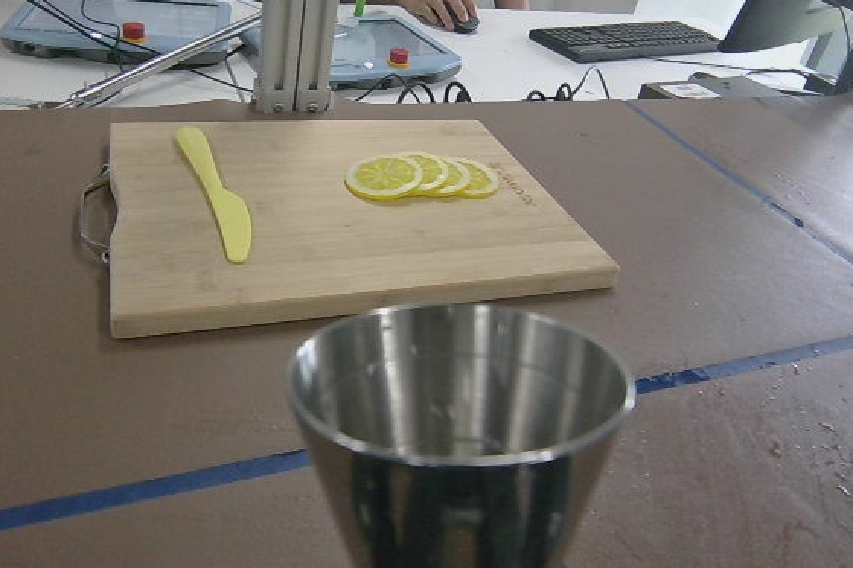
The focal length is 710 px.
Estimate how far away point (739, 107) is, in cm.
77.6
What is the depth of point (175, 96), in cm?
68.6
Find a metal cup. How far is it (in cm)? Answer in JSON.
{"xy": [457, 424], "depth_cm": 13.8}
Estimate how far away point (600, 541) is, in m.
0.31
